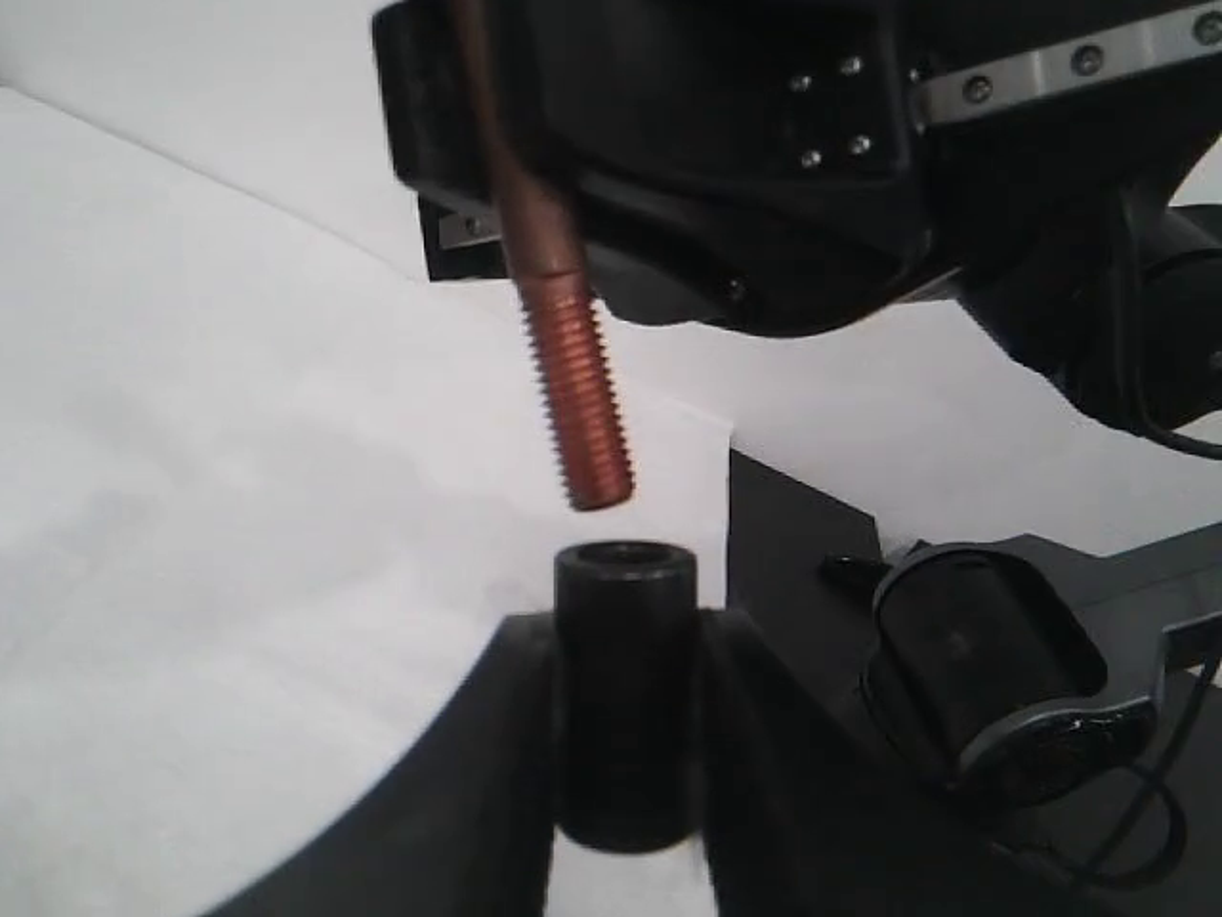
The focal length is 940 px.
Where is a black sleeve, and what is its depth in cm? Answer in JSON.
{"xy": [625, 763], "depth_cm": 10.6}
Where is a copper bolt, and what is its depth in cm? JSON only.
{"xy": [569, 342], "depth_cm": 12.4}
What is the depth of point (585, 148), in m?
0.119
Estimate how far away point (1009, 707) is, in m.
0.364
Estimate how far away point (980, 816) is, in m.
0.388
